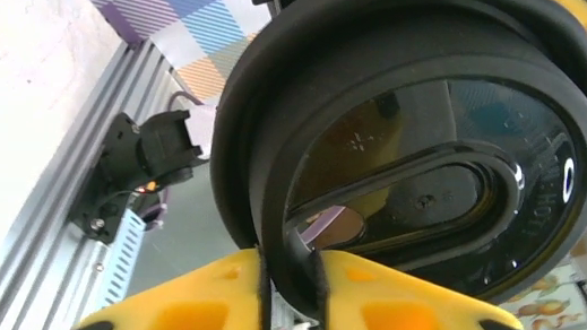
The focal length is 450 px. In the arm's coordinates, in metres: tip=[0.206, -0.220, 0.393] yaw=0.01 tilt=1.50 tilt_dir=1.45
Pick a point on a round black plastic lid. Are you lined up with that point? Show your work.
Round black plastic lid: pixel (423, 163)
Where the gripper would land if lowered straight down: (294, 274)
Error right in the image ≈ -0.007 m (as if seen from straight overhead; perspective puts the point's pixel right of the landing spot)
Error up in the image ≈ 0.010 m
Image right, in the arm's axes = (cos(yaw), sin(yaw)) = (cos(0.01), sin(0.01)) = (1.000, 0.010)
Image up, in the arm's axes = (-sin(yaw), cos(yaw)) = (-0.010, 1.000)
Move = error right × image right + error up × image up = -0.007 × (1.000, 0.010) + 0.010 × (-0.010, 1.000) = (-0.007, 0.010) m
Goal = tip + move = (0.206, -0.220) + (-0.007, 0.010) = (0.199, -0.210) m
Distance to move = √((-0.007)² + 0.010²) = 0.012 m
Lined up (within 0.02 m)? 0.012 < 0.02, so yes
